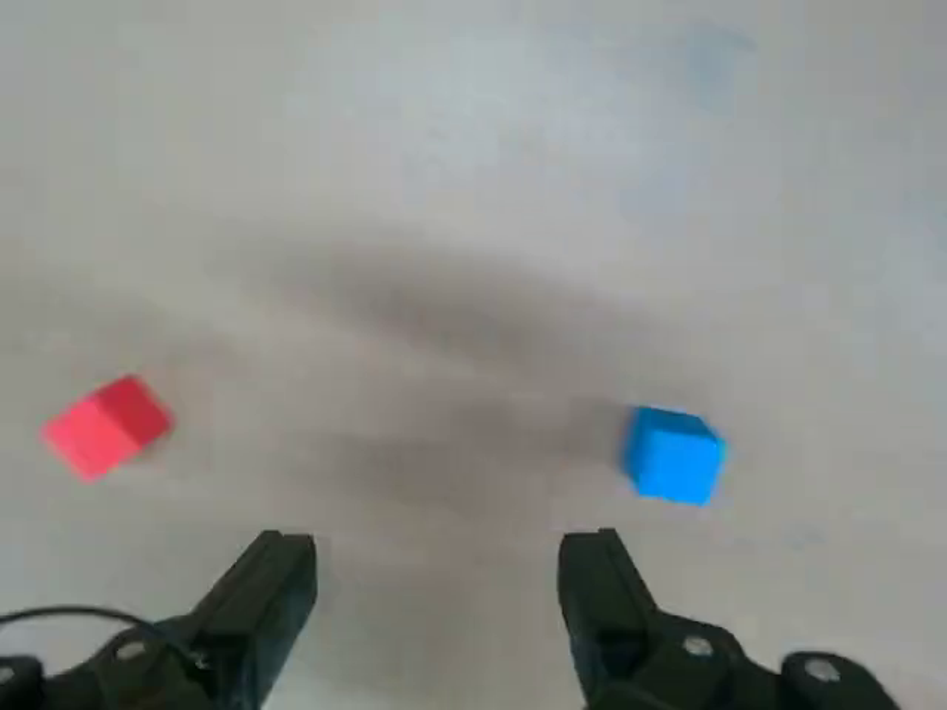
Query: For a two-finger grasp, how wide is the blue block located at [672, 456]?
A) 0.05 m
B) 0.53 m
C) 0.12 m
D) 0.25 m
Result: A
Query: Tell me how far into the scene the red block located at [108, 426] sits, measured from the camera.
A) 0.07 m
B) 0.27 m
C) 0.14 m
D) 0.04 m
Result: B
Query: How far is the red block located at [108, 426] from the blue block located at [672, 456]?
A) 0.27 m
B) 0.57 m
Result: A
